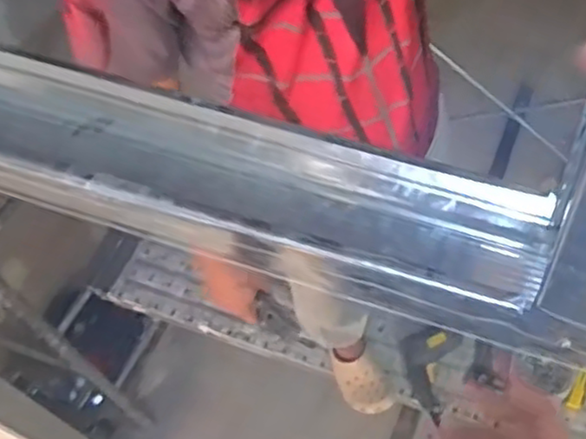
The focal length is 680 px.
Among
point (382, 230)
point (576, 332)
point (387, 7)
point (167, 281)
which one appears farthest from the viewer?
point (167, 281)

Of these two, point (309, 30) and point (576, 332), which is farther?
point (309, 30)

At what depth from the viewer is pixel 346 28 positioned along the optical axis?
0.755m

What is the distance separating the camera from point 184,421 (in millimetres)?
2265

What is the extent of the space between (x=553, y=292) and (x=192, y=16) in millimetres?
560

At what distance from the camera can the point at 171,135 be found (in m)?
0.422

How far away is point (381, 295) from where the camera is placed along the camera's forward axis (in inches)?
13.99

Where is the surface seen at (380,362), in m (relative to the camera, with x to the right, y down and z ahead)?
(0.205, 0.332, 1.575)

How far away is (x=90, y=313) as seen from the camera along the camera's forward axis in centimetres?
250.4

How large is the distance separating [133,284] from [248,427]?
2.397ft

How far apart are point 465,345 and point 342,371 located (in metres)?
0.288

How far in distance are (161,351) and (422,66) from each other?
6.075 ft

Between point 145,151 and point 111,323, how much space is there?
2211 mm

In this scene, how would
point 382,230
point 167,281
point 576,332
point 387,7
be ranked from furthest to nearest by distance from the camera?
point 167,281, point 387,7, point 382,230, point 576,332

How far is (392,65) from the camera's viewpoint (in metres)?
0.797

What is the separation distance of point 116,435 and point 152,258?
793mm

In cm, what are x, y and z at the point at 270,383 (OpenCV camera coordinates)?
(-6.2, 52.8, 225.5)

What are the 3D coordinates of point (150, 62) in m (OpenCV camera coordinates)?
(-0.155, -0.177, 0.807)

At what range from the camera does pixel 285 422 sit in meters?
2.268

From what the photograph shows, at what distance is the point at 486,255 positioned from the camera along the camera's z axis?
1.151 ft

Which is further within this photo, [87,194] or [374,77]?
[374,77]

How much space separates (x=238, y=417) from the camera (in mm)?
2264
